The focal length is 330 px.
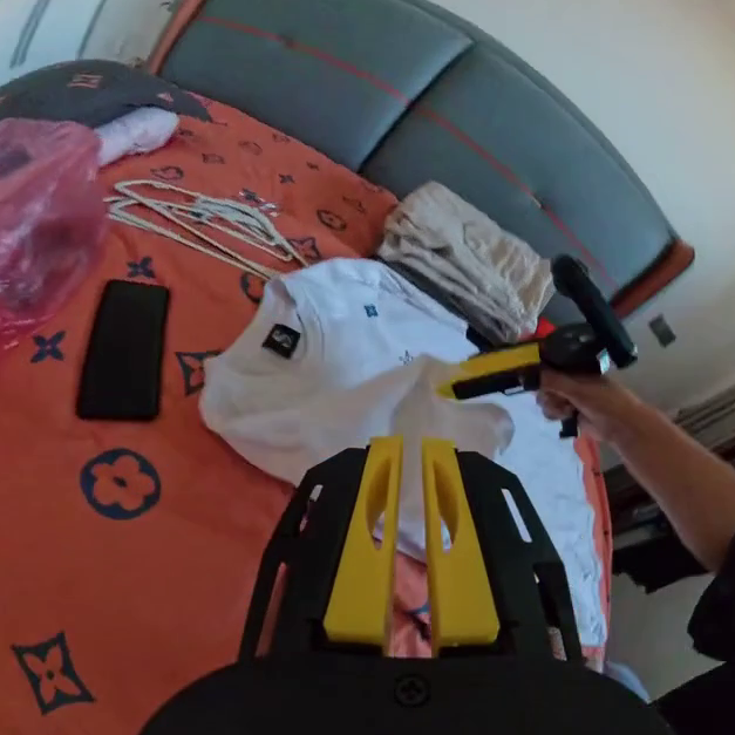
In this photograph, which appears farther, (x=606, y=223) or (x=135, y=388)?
(x=606, y=223)

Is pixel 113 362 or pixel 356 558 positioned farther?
pixel 113 362

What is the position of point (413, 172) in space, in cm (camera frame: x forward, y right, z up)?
(107.4, 14.3, 69.4)

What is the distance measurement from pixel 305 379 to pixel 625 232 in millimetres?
1335

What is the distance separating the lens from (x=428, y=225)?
681mm

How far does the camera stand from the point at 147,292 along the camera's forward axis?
1.293 feet

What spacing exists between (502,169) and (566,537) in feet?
3.79

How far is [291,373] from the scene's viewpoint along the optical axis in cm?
43.6

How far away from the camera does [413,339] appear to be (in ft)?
2.02

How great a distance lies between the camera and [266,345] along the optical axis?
1.433 ft

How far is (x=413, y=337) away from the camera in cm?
61.7

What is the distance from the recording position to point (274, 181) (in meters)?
0.79

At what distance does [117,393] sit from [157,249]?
26.5 cm

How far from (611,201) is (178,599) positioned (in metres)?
1.56

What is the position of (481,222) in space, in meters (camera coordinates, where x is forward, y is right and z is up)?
(0.807, 0.286, 0.393)

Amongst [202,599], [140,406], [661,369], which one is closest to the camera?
[202,599]

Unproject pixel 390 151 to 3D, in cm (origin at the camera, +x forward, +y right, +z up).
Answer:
(106.1, 6.4, 77.2)

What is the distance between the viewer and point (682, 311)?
4.030 feet

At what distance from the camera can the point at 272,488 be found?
1.077 ft

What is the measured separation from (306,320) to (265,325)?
6.8 cm

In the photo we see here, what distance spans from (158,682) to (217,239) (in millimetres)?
606

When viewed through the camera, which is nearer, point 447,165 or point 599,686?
point 599,686

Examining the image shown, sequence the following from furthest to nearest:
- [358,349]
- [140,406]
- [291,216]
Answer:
[291,216]
[358,349]
[140,406]
